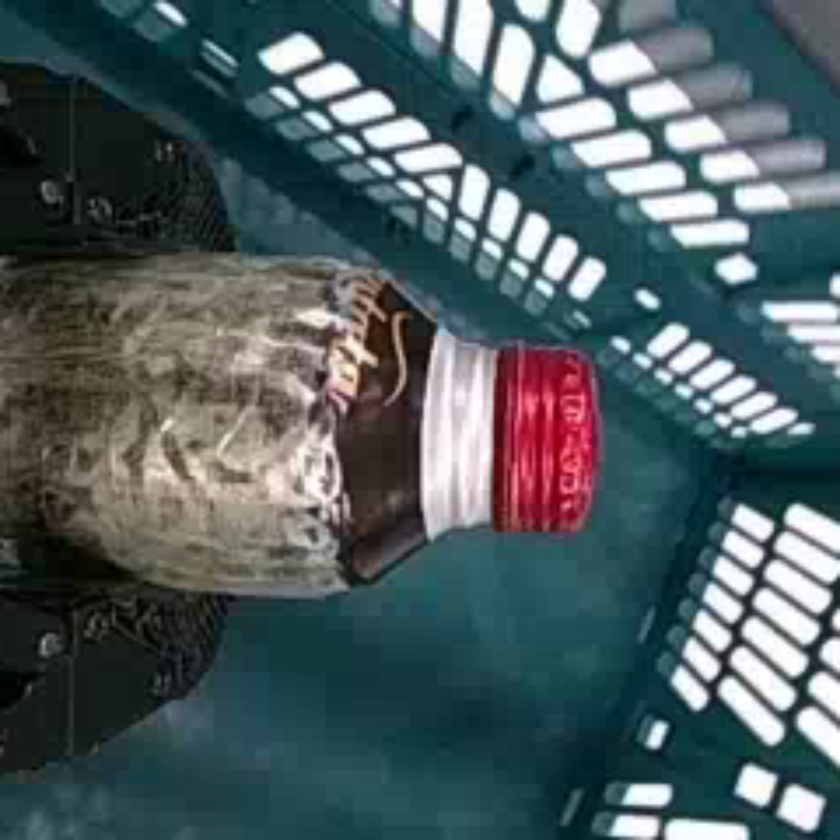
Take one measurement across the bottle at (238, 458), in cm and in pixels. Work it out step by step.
True size ≈ 6.5 cm
Endpoints: (238, 253), (238, 593)
Size in the image = 593 - 253 = 340 px
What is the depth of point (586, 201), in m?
0.249
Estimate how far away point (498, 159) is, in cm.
25.0
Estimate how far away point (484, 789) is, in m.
0.343
